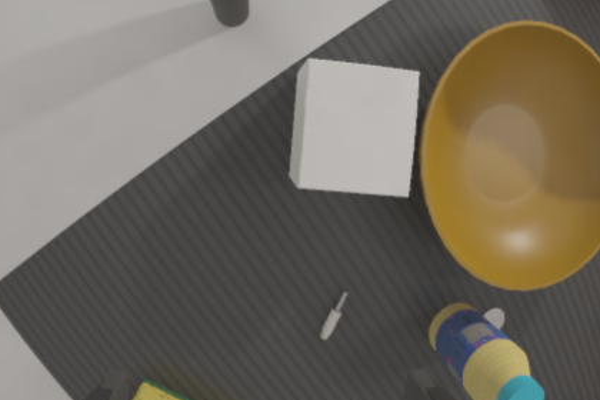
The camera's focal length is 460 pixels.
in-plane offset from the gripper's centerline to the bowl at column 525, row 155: 223 mm to the right and 60 mm up
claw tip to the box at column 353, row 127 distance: 172 mm
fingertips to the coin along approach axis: 204 mm
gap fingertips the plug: 223 mm
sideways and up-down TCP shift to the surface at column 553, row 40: 224 mm to the right and 149 mm up
